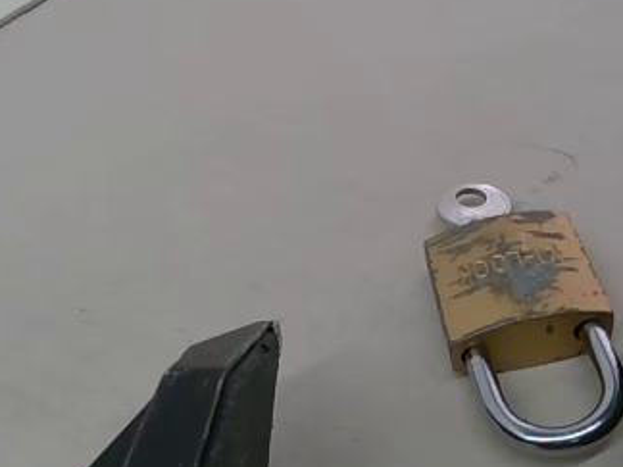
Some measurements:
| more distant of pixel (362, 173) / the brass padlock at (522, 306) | pixel (362, 173) |
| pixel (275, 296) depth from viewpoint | 13 cm |
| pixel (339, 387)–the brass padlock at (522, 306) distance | 3 cm |
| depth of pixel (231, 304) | 13 cm |
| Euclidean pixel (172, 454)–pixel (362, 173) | 9 cm |
